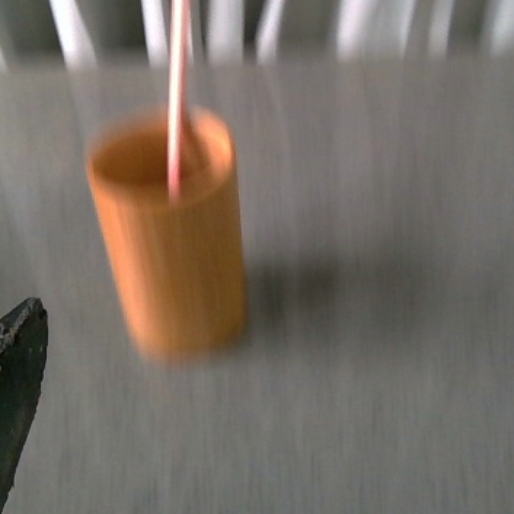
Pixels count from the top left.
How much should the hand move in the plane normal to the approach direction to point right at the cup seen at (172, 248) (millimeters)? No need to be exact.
left 44 millimeters / down 114 millimeters

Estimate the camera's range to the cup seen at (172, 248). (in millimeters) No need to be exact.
310 millimeters

